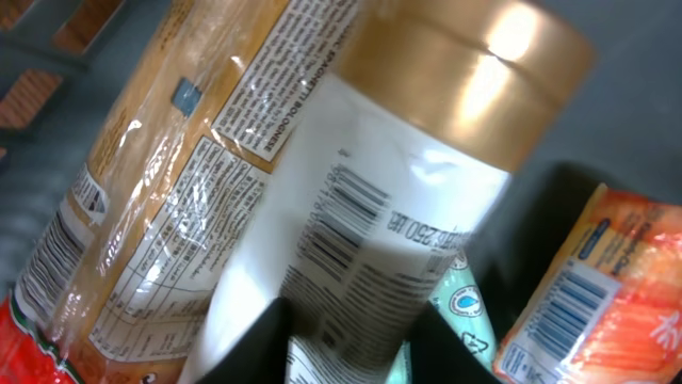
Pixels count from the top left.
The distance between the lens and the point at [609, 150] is 13.0 centimetres.
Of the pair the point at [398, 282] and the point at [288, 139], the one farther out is the point at [288, 139].
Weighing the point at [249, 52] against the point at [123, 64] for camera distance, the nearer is the point at [249, 52].
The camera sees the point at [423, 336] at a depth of 7.1 centimetres.
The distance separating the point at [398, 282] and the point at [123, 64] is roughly 12.7 centimetres.
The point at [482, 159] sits 6.8 centimetres from the camera.
